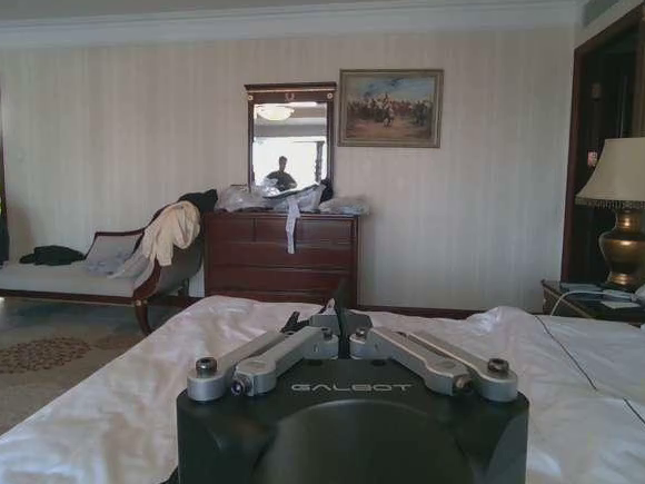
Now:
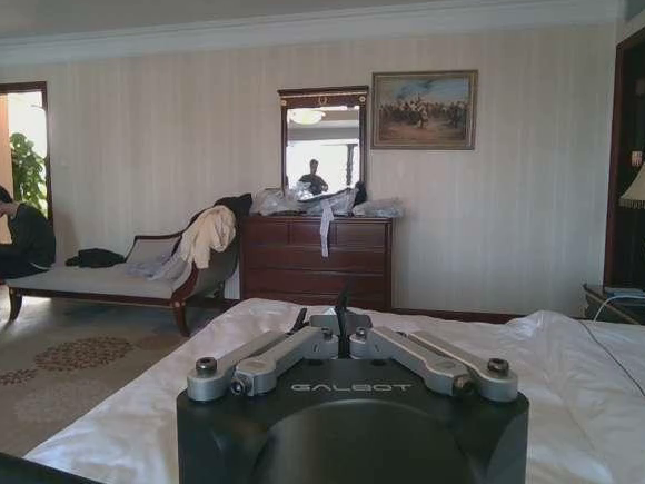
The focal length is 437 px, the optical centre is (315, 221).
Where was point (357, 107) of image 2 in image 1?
[324, 104]
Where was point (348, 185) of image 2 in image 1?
[316, 182]
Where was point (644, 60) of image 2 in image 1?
[599, 65]
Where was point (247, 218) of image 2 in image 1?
[212, 215]
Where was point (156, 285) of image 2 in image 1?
[116, 283]
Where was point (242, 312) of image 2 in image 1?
[202, 310]
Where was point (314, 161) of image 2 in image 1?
[282, 158]
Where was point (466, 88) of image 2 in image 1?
[432, 87]
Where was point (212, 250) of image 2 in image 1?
[176, 247]
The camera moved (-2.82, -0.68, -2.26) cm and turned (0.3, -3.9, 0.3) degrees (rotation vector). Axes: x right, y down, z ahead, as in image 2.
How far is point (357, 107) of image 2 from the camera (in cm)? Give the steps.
In image 1: (324, 104)
Lens distortion: small
Corrected for the turn = (324, 104) rotated by (-0.3, 3.9, -0.3) degrees = (353, 106)
Parallax in x = 353 − 357 = -4 px, too small to triangulate
Depth by eye ≈ 354.1 cm
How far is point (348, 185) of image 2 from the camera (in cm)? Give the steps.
In image 1: (316, 182)
Lens distortion: small
Corrected for the turn = (316, 182) rotated by (-0.3, 3.9, -0.3) degrees = (346, 184)
Parallax in x = 346 − 348 = -2 px, too small to triangulate
Depth by eye ≈ 361.5 cm
